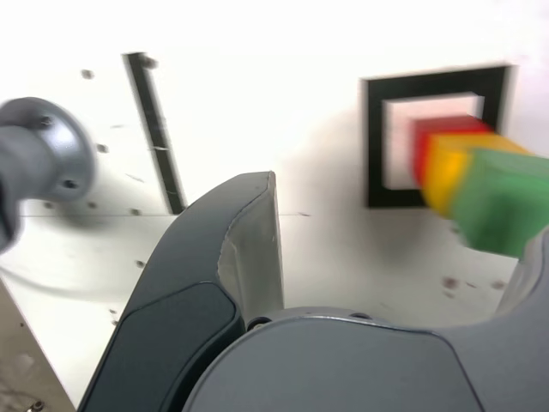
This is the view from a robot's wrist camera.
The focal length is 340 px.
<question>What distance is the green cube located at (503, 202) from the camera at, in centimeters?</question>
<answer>14cm</answer>
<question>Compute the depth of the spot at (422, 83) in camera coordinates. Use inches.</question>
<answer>9in</answer>
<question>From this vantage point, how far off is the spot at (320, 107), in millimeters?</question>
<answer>261mm</answer>
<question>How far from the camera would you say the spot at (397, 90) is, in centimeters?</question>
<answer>24cm</answer>
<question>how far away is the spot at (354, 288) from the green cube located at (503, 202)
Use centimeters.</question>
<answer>20cm</answer>
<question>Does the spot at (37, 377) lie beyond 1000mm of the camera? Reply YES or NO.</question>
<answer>YES</answer>
